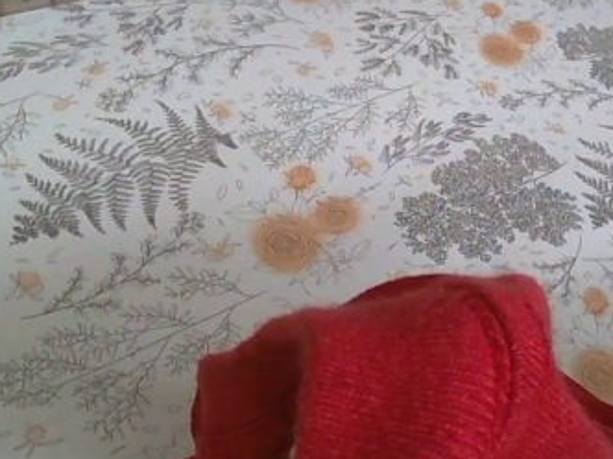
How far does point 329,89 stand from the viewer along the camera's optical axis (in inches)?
22.08

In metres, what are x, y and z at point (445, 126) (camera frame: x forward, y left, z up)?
(0.553, -0.109, 0.081)

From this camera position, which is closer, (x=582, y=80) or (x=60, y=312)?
(x=60, y=312)

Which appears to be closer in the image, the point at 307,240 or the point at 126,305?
the point at 126,305

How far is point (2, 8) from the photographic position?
0.58m

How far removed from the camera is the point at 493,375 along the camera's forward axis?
66mm

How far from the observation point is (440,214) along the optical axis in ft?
1.65

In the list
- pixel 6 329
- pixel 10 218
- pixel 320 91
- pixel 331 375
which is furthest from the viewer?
pixel 320 91

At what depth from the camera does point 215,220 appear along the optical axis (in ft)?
1.57

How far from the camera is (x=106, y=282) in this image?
0.45 m

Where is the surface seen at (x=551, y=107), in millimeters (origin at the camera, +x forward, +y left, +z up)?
(579, -203, 102)

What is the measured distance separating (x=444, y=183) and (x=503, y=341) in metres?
0.46

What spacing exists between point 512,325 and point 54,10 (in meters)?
0.58

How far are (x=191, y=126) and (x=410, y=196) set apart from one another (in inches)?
6.43

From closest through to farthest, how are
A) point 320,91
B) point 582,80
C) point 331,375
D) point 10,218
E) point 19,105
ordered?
point 331,375 < point 10,218 < point 19,105 < point 320,91 < point 582,80

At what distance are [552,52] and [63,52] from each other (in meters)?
0.40

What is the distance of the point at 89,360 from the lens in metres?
0.42

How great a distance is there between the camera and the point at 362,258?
18.64 inches

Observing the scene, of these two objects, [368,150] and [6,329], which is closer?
[6,329]

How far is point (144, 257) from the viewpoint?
458mm

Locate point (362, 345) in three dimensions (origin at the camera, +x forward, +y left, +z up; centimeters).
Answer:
(6.9, -0.6, -1.1)

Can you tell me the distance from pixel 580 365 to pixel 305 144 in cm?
24.4
